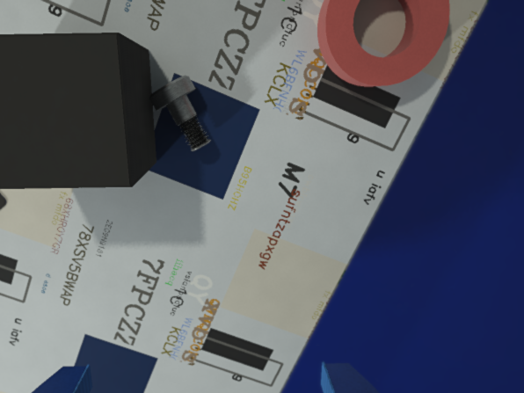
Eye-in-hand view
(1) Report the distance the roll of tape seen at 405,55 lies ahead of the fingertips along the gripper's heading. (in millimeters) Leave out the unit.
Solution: 110
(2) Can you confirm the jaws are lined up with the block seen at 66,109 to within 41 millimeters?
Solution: No.
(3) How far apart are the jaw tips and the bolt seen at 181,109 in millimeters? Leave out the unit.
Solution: 135
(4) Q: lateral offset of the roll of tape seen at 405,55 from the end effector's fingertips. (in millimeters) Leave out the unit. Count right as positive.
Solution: +92
